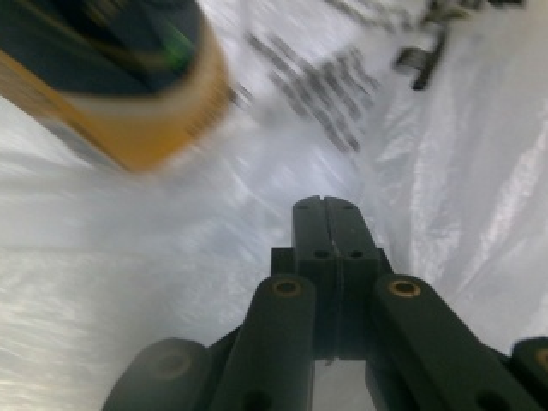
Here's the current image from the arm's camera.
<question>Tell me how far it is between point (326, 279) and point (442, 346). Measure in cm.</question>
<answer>Approximately 2.7 cm.</answer>
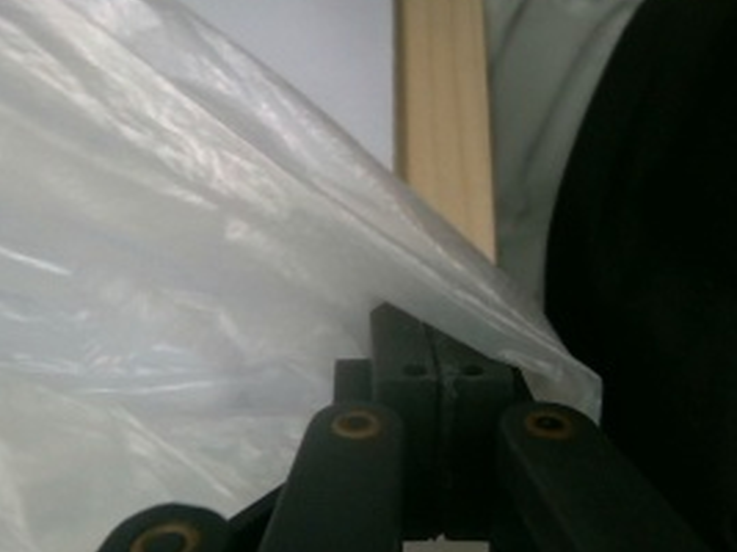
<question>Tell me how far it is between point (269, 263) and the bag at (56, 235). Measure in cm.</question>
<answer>Approximately 4.2 cm.</answer>
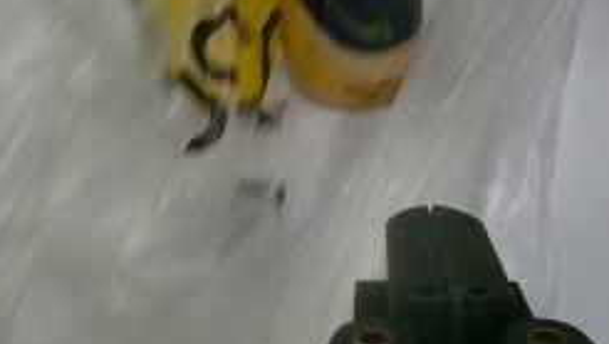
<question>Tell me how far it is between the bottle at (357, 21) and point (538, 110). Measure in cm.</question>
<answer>Approximately 8.9 cm.</answer>
